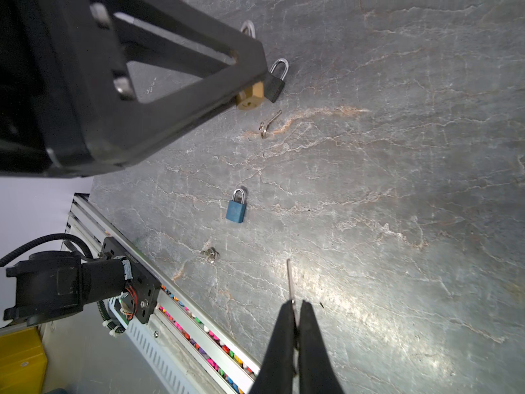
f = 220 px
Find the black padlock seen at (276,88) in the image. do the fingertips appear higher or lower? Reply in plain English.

In the image, the fingertips appear lower than the black padlock seen at (276,88).

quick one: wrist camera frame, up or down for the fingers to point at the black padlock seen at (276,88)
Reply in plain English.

In this camera frame, the fingers aim at the black padlock seen at (276,88) once they move up.

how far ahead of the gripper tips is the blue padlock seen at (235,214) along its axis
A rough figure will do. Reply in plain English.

In the pointing direction, the distance still to close between the jaws and the blue padlock seen at (235,214) is 189 millimeters.

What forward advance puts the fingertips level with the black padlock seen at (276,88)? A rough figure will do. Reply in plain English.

Along where the gripper points, the separation between its tips and the black padlock seen at (276,88) is 247 millimeters.

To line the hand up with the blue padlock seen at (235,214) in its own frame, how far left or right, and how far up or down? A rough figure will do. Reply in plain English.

The in-plane displacement from the gripper axis to the blue padlock seen at (235,214) amounts to 76 millimeters to the left and 73 millimeters down.

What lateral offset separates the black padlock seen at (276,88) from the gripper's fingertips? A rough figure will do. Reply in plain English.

The side offset from the fingertips to the black padlock seen at (276,88) works out to 19 millimeters to the left.

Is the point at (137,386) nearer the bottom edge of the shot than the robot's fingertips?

Yes.

